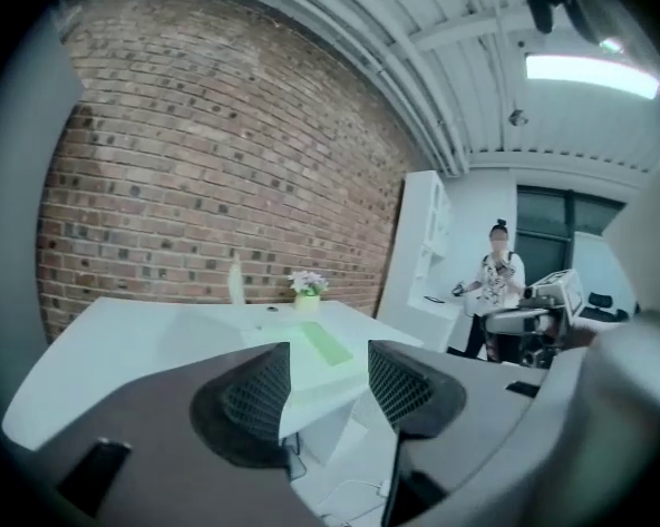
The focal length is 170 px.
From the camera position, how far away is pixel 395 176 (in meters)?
1.359

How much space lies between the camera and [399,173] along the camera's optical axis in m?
1.399

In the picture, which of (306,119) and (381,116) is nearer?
(306,119)

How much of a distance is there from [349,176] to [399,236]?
704 mm

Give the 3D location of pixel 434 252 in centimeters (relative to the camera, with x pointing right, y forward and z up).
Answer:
(104.0, 151.6, 10.7)

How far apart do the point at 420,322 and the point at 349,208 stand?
1.010m

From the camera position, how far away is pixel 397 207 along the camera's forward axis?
146.8 centimetres

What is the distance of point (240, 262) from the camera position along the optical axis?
70.4cm

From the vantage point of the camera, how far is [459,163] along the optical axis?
165.5 cm

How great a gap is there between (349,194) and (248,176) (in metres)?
0.635

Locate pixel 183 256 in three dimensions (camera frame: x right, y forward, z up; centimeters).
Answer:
(-57.9, 54.3, 2.3)

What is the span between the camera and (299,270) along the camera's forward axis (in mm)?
916

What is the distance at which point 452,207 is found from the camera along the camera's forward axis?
5.911ft

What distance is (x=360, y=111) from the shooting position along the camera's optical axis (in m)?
0.953

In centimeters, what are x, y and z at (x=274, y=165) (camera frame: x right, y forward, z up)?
(-26.2, 70.5, 46.3)

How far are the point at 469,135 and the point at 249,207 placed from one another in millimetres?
2706

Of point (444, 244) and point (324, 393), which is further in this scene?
point (444, 244)

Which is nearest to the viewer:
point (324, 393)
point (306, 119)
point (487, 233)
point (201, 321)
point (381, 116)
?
point (324, 393)

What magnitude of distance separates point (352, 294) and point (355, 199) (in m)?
0.697

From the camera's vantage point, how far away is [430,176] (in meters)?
1.203

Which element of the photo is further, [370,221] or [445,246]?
[445,246]

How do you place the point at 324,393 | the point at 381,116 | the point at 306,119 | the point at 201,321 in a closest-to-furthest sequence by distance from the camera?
1. the point at 324,393
2. the point at 201,321
3. the point at 306,119
4. the point at 381,116

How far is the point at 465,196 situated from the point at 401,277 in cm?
173.9
